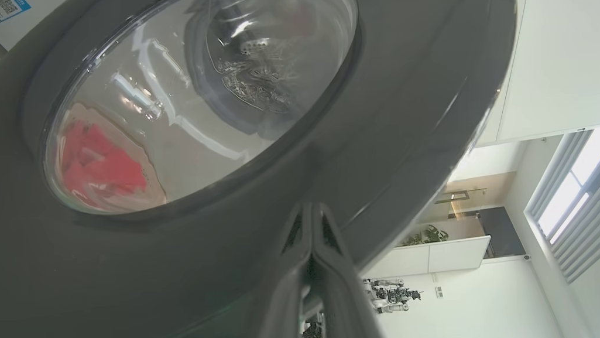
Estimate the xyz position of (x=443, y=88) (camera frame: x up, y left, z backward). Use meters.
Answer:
(0.035, -0.063, -0.121)

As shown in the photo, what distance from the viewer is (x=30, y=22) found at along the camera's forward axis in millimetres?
439

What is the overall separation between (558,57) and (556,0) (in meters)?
0.121

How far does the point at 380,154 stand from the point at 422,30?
0.073 m

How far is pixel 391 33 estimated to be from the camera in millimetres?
147

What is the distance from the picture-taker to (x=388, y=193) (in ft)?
0.360

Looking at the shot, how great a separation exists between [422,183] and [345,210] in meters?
0.032

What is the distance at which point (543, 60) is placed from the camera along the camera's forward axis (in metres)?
0.540

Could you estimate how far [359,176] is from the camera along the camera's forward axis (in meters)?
0.117

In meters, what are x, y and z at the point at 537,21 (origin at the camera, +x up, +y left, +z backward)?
(0.276, -0.444, -0.491)

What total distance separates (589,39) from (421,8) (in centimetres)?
63.7

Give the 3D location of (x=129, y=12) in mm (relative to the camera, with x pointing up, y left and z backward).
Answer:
(131, 144, -241)

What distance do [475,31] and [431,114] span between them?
0.054 meters

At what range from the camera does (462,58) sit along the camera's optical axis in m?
0.124

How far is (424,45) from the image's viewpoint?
0.134m

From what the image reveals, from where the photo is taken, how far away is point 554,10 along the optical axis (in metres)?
0.476

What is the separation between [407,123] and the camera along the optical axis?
0.119 m
